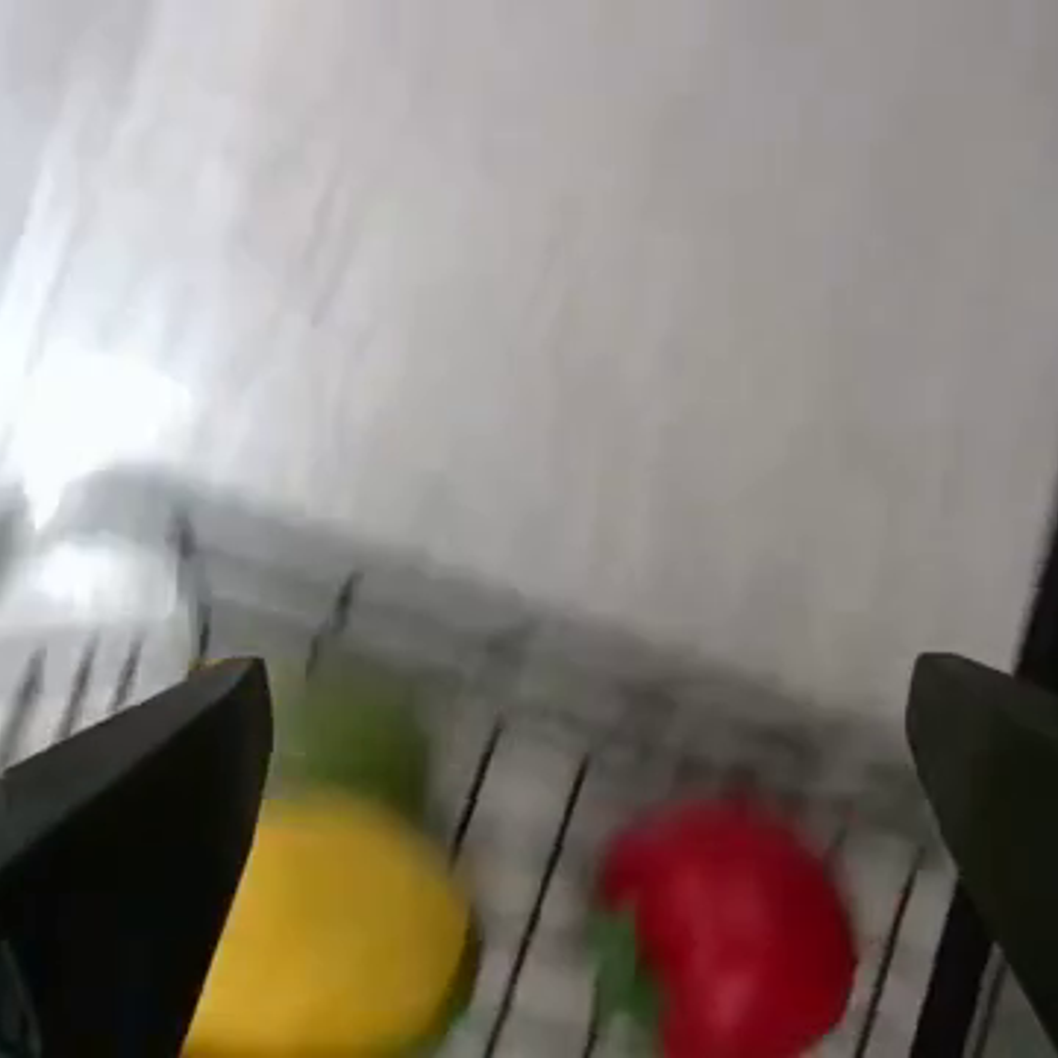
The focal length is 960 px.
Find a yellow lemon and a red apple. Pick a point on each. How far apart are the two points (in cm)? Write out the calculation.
Yellow lemon: at (324, 933), depth ≈ 20.2 cm
Red apple: at (736, 927), depth ≈ 22.1 cm
Gap in the image plane ≈ 9.2 cm
Depth gap = 22.1 - 20.2 = 1.9 cm
Distance = √(gap in the image plane² + depth gap²) = √(9.2² + 1.9²) = 9.4 cm
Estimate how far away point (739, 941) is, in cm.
21.9
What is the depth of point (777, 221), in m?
0.305
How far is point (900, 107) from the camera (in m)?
0.315
